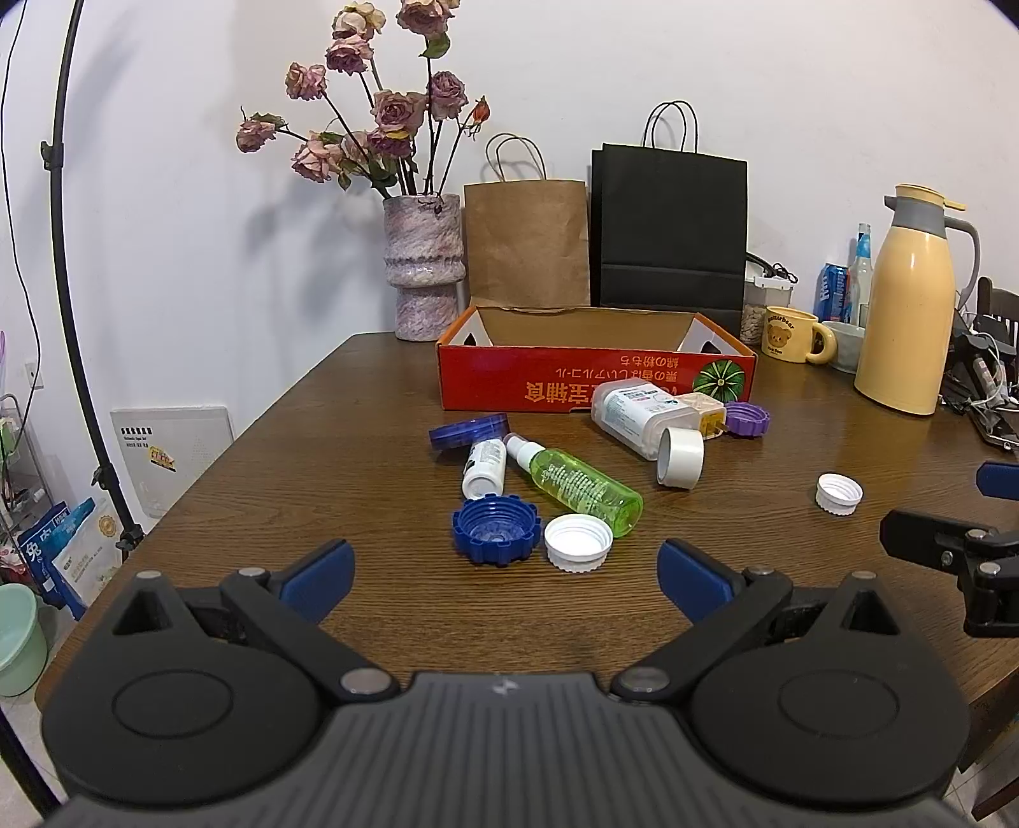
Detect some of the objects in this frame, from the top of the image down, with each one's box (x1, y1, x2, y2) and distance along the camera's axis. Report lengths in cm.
brown paper bag: [464, 134, 590, 308]; 74.0 cm
black paper bag: [591, 145, 748, 335]; 67.9 cm
clear plastic bottle: [843, 223, 873, 327]; 75.1 cm
red cardboard box: [437, 305, 756, 412]; 46.1 cm
yellow mug: [761, 306, 837, 364]; 66.1 cm
small white bottle: [592, 379, 701, 460]; 38.6 cm
purple plastic cap: [725, 402, 770, 438]; 41.6 cm
blue plastic cap: [429, 413, 510, 451]; 36.7 cm
white plastic cap: [657, 427, 704, 490]; 32.4 cm
white plastic cap: [504, 433, 545, 471]; 35.8 cm
green bottle: [504, 434, 643, 538]; 30.4 cm
small white bottle: [462, 438, 507, 500]; 32.7 cm
white plastic cap: [816, 473, 864, 516]; 29.7 cm
blue plastic cap: [452, 494, 541, 566]; 28.6 cm
white plastic cap: [544, 514, 613, 573]; 27.0 cm

